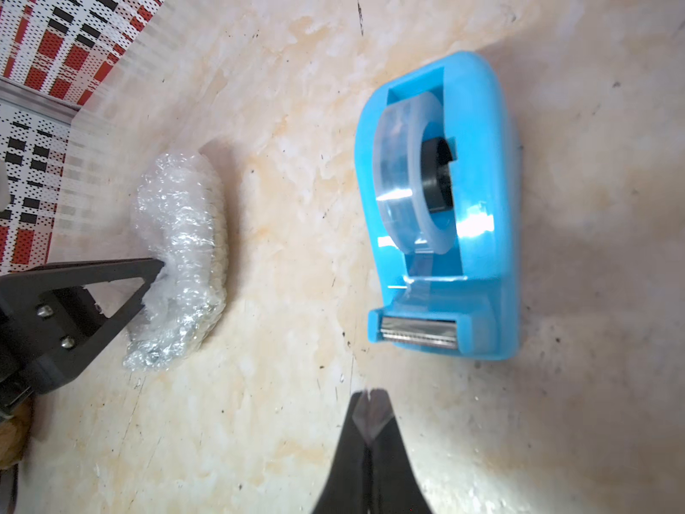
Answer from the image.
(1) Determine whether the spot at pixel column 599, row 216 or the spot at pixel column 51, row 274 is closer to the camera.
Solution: Looks like the spot at pixel column 599, row 216.
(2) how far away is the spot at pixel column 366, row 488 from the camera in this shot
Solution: I'd say 6.5 centimeters.
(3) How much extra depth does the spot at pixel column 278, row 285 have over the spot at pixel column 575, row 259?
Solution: The spot at pixel column 278, row 285 is farther by 9.6 centimeters.
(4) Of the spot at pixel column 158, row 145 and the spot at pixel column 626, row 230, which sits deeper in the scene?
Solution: The spot at pixel column 158, row 145 is the farther one.
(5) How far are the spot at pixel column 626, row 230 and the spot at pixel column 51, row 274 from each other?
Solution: About 29.1 centimeters, straight-line.
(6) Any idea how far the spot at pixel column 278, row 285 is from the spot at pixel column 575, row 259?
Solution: About 16.0 centimeters.
